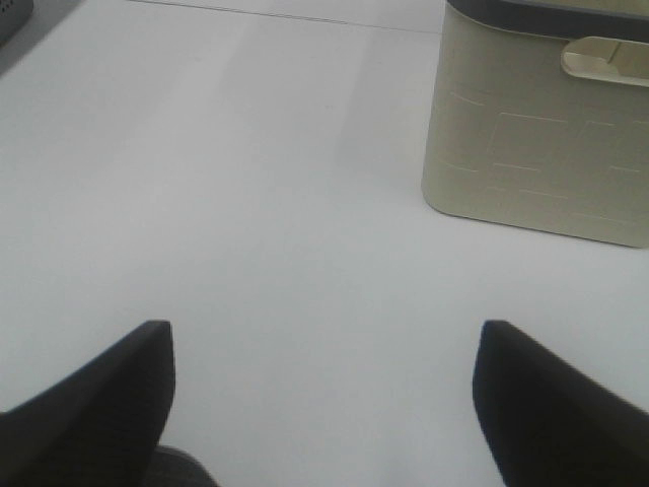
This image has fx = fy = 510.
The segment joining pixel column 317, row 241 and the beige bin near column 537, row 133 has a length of 19.9 cm.
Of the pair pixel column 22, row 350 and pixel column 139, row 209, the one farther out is pixel column 139, row 209.
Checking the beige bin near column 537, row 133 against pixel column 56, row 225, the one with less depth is the beige bin near column 537, row 133.
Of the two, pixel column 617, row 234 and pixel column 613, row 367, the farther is pixel column 617, row 234.
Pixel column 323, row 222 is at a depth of 46.9 cm.
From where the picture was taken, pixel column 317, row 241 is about 45.5 cm away.
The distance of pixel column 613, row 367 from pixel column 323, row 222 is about 25.8 cm.
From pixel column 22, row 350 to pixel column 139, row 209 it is 15.1 cm.
